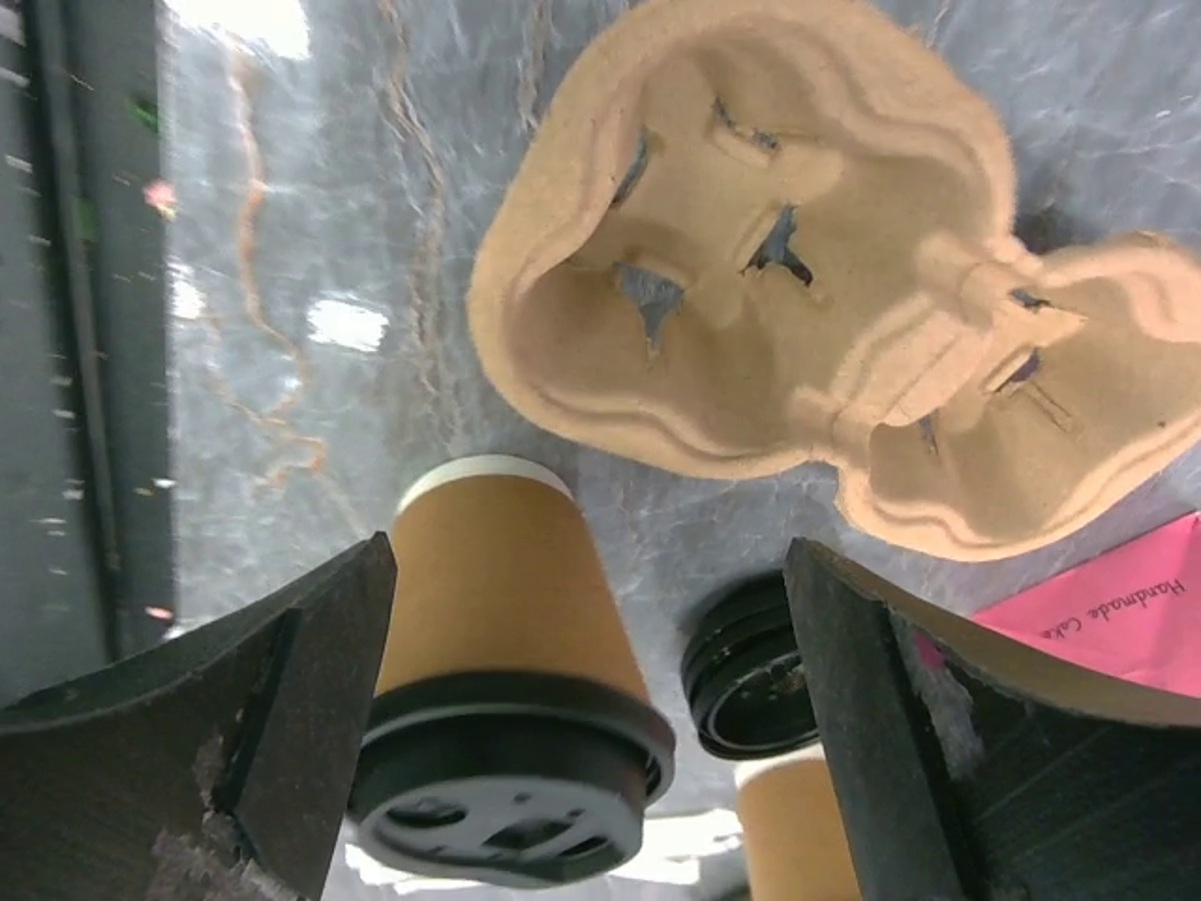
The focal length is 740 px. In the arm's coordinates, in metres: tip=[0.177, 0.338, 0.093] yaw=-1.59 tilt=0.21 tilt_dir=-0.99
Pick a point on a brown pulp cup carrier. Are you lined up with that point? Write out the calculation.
Brown pulp cup carrier: at (774, 154)
Spot straight below the gripper: (561, 436)
Offset right in the picture ≈ 0.060 m
Offset up in the picture ≈ 0.048 m
Picture right, in the arm's axes = (cos(yaw), sin(yaw)) = (cos(-1.59), sin(-1.59)) = (-0.019, -1.000)
Picture up, in the arm's axes = (-sin(yaw), cos(yaw)) = (1.000, -0.019)
Move = offset right × picture right + offset up × picture up = 0.060 × (-0.019, -1.000) + 0.048 × (1.000, -0.019) = (0.047, -0.061) m
New position = tip + move = (0.177, 0.338) + (0.047, -0.061) = (0.224, 0.277) m
Distance to move = √(0.047² + (-0.061)²) = 0.077 m
Lined up (within 0.02 m)? 0.077 ≥ 0.02, so no
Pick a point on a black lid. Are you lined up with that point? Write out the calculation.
Black lid: at (744, 671)
Spot straight below the gripper: (561, 436)
Offset right in the picture ≈ 0.066 m
Offset up in the picture ≈ -0.135 m
Picture right, in the arm's axes = (cos(yaw), sin(yaw)) = (cos(-1.59), sin(-1.59)) = (-0.019, -1.000)
Picture up, in the arm's axes = (-sin(yaw), cos(yaw)) = (1.000, -0.019)
Move = offset right × picture right + offset up × picture up = 0.066 × (-0.019, -1.000) + (-0.135) × (1.000, -0.019) = (-0.136, -0.063) m
New position = tip + move = (0.177, 0.338) + (-0.136, -0.063) = (0.041, 0.275) m
Distance to move = √((-0.136)² + (-0.063)²) = 0.150 m
Lined up (within 0.02 m)? 0.150 ≥ 0.02, so no
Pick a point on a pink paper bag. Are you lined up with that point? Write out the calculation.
Pink paper bag: at (1119, 614)
Spot straight below the gripper: (561, 436)
Offset right in the picture ≈ 0.240 m
Offset up in the picture ≈ -0.150 m
Picture right, in the arm's axes = (cos(yaw), sin(yaw)) = (cos(-1.59), sin(-1.59)) = (-0.019, -1.000)
Picture up, in the arm's axes = (-sin(yaw), cos(yaw)) = (1.000, -0.019)
Move = offset right × picture right + offset up × picture up = 0.240 × (-0.019, -1.000) + (-0.150) × (1.000, -0.019) = (-0.155, -0.237) m
New position = tip + move = (0.177, 0.338) + (-0.155, -0.237) = (0.022, 0.101) m
Distance to move = √((-0.155)² + (-0.237)²) = 0.283 m
Lined up (within 0.02 m)? 0.283 ≥ 0.02, so no
